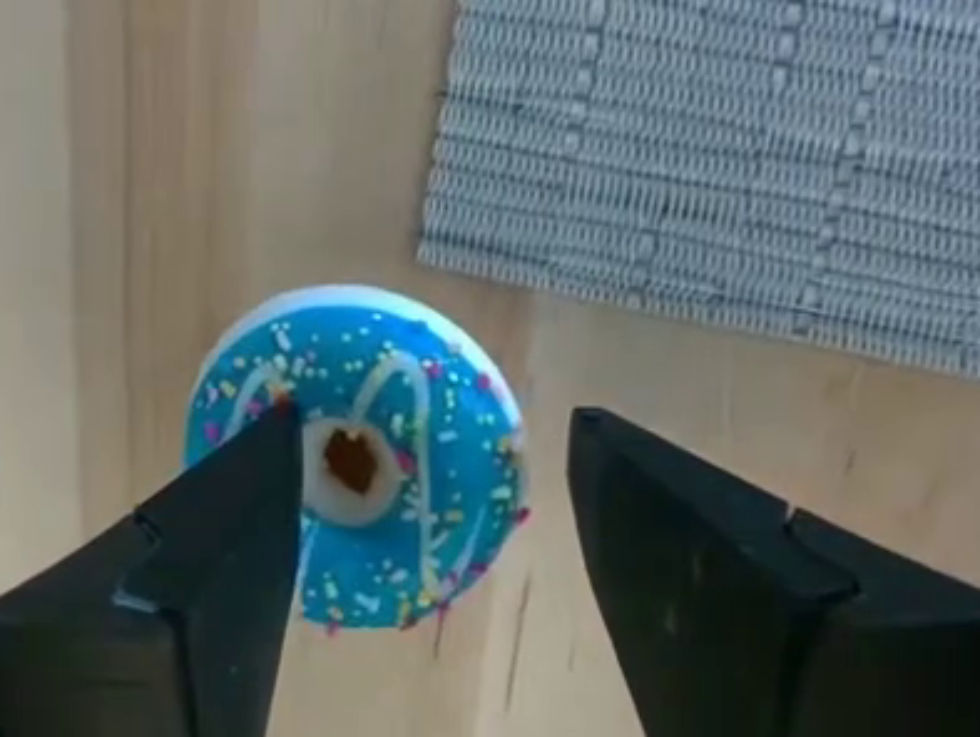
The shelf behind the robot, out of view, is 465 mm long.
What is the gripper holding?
The gripper isn't holding anything.

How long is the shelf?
The shelf is 465 mm long.

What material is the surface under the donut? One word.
Wood

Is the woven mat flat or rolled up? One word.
Flat

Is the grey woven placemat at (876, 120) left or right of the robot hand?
Right.

